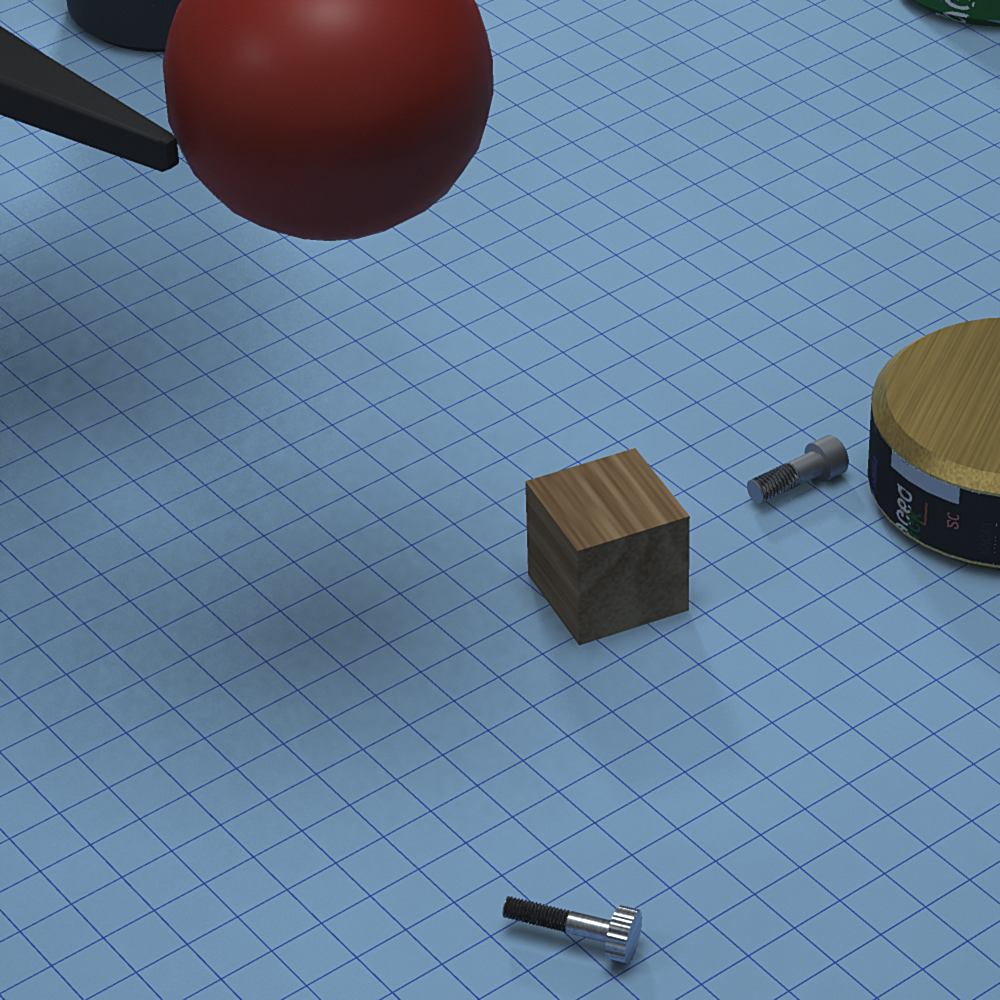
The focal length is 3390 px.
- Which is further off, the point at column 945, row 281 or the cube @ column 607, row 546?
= point at column 945, row 281
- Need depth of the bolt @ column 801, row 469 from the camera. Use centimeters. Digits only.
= 100.6
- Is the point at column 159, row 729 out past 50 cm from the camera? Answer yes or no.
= Yes.
